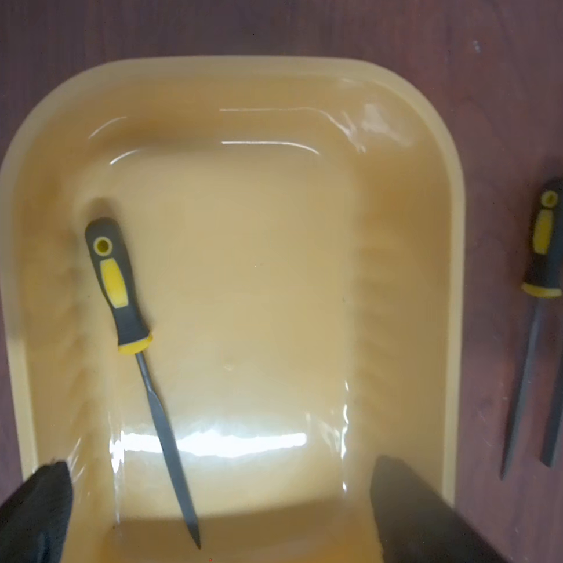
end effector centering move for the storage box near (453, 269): 8.6 centimetres to the right, 1.6 centimetres up
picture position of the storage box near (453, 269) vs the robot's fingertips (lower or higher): higher
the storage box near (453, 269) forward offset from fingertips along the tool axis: 6.6 centimetres
